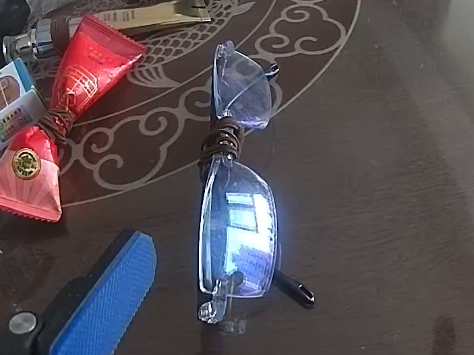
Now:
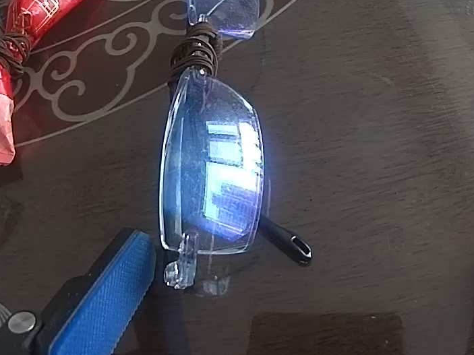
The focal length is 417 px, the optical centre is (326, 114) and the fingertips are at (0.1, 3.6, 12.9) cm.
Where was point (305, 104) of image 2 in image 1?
[308, 182]
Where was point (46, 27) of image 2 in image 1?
[87, 106]
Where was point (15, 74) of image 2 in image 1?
[59, 144]
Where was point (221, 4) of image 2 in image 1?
[239, 97]
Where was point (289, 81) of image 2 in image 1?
[296, 164]
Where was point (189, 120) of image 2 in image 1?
[216, 194]
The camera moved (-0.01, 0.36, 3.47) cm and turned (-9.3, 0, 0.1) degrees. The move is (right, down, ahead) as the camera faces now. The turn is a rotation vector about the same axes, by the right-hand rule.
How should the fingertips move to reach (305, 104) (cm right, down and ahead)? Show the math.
Same point in image 1: (308, 182)
Lens distortion: too large to triangulate
Depth by eye ≈ 13.8 cm
Right of the camera = (x - centre x) * depth / focal length = (305 - 326) * 13.8 / 417 = -0.7 cm
Down from the camera = (y - centre y) * depth / focal length = (104 - 114) * 13.8 / 417 = -0.3 cm
Offset = (right, down, depth) - fingertips = (-0.7, -0.3, 13.8) - (0.1, 3.6, 12.9) = (-0.8, -3.9, 0.9) cm
If I closed now, would that point be between the fingertips? no
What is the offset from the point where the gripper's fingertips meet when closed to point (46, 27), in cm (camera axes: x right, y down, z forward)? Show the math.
Same point in image 1: (87, 106)
Lens distortion: too large to triangulate
Depth by eye ≈ 14.6 cm
Right of the camera ≈ -12.0 cm
Down from the camera ≈ -3.7 cm
Offset = (right, down, depth) - fingertips = (-12.0, -3.7, 14.6) - (0.1, 3.6, 12.9) = (-12.1, -7.3, 1.7) cm
If I closed now, would that point be between the fingertips? no
